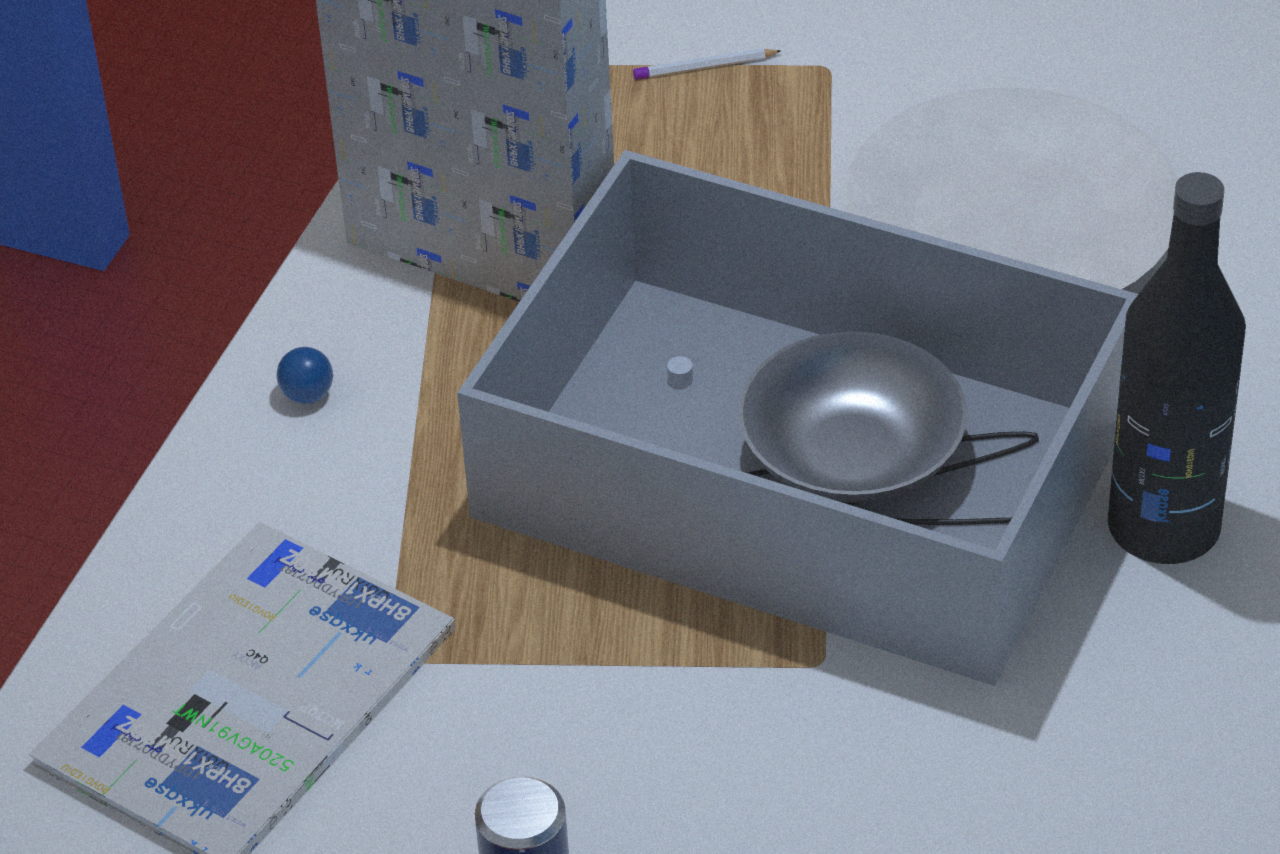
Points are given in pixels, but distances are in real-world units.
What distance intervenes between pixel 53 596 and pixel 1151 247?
144.7 centimetres

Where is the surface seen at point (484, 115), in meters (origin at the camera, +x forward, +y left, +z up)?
(2.434, 0.107, 0.214)

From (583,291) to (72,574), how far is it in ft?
4.21

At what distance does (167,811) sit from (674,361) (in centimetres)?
50.1

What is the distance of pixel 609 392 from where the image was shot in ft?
8.14

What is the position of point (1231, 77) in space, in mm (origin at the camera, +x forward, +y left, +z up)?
(2699, -451, 266)

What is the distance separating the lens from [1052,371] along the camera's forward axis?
243.8cm

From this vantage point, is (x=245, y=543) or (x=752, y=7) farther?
(x=752, y=7)

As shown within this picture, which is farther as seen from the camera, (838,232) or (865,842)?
(838,232)

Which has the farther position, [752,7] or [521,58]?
[752,7]

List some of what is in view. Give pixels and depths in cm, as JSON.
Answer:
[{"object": "bowl", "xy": [852, 415], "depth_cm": 244.6}, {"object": "ball", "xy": [304, 375], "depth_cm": 246.0}]

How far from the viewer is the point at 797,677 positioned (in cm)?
229.8

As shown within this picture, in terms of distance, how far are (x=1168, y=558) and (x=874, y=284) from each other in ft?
0.93

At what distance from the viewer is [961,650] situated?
2277 millimetres

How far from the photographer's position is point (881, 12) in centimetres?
276.7

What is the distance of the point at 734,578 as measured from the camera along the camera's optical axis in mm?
2327

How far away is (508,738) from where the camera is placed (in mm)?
2270

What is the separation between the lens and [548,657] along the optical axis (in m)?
2.32
